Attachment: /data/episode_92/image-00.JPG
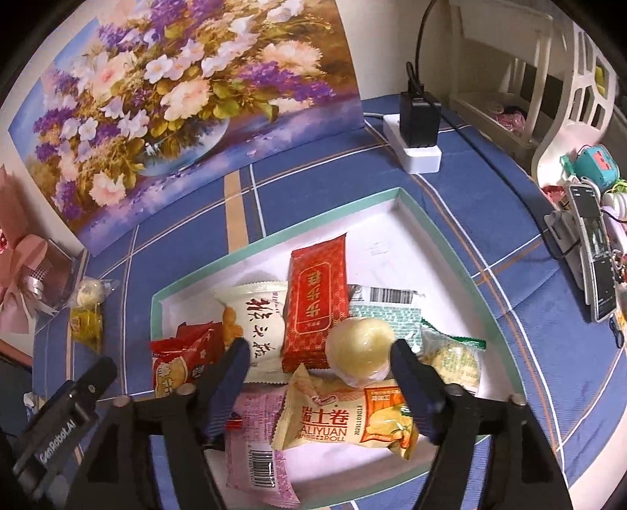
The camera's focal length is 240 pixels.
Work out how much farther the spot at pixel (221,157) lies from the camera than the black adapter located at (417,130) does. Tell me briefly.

9.2 centimetres, approximately.

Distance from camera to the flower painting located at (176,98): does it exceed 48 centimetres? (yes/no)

No.

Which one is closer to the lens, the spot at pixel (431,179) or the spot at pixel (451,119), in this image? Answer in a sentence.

The spot at pixel (431,179) is nearer the lens.

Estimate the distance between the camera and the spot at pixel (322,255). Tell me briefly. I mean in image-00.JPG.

Maybe 20.9 centimetres.

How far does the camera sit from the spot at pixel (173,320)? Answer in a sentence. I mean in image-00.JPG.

It's about 23.2 centimetres away.

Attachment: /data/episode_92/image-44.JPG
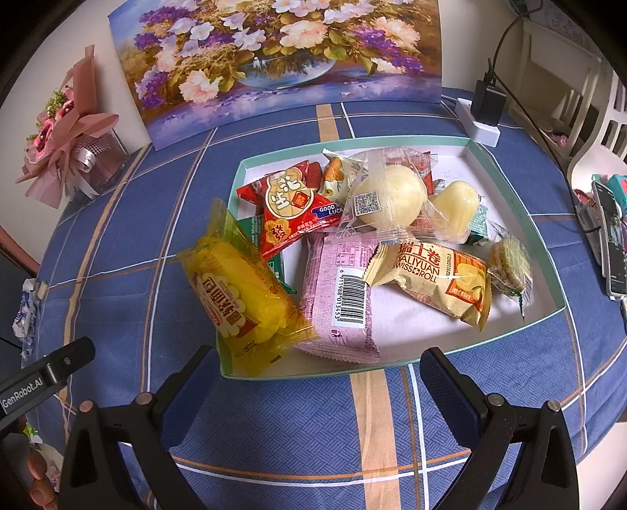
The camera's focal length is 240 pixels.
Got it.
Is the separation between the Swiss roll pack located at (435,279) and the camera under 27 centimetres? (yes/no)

Yes.

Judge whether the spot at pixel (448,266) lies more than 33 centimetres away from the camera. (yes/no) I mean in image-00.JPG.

No.

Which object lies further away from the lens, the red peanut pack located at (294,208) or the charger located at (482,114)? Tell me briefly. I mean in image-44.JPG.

the charger

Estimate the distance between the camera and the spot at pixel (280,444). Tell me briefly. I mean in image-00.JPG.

Roughly 13.4 centimetres from the viewpoint.

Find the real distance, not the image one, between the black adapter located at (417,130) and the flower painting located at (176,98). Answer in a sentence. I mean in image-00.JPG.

The distance is about 31.9 centimetres.

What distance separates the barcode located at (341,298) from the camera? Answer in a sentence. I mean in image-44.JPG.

It's about 14.9 centimetres away.

